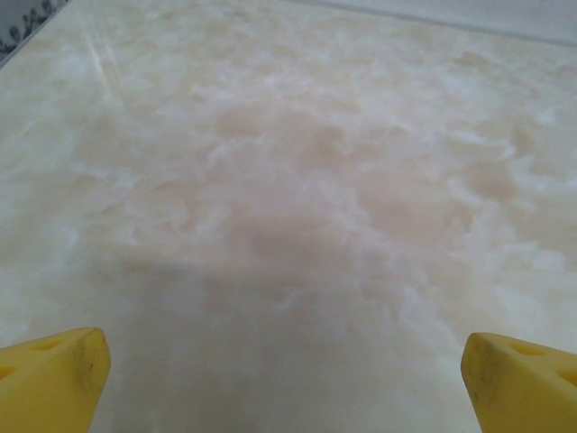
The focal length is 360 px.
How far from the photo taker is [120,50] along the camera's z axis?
0.275 m

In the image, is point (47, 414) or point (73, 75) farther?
point (73, 75)

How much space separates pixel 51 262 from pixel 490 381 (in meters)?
0.187

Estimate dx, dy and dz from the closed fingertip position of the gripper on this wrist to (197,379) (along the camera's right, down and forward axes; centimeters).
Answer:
(-3.7, 3.4, 5.7)

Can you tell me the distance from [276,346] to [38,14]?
332mm

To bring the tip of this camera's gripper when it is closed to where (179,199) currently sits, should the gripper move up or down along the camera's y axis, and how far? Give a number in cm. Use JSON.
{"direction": "up", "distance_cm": 4.5}

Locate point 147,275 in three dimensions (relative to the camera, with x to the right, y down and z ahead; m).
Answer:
(-0.067, 0.028, 0.175)

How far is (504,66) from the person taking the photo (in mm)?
313

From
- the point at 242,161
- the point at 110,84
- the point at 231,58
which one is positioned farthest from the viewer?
the point at 231,58

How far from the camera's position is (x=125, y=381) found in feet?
0.485

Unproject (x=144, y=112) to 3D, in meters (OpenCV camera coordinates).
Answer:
(-0.093, -0.072, 0.237)

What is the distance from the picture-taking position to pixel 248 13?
0.328 metres

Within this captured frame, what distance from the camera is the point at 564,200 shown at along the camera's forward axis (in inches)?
8.93

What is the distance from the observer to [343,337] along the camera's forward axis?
0.548ft

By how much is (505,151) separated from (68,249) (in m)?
0.281

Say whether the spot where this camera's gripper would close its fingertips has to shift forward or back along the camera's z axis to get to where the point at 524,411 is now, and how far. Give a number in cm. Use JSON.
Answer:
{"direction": "back", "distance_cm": 2.2}

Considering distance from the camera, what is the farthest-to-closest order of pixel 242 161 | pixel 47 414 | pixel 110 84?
pixel 110 84 > pixel 242 161 > pixel 47 414

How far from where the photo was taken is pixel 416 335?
0.560 ft

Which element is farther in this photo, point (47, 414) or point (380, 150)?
point (380, 150)

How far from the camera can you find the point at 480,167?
236 mm

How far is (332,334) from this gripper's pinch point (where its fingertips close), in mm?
80

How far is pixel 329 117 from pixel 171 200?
12.4 centimetres

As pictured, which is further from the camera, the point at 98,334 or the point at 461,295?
the point at 461,295

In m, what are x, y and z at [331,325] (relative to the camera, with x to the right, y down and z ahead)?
(0.023, 0.051, 0.170)

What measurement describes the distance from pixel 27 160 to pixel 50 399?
0.179 metres

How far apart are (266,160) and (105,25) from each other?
201 mm

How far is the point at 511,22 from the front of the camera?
0.353m
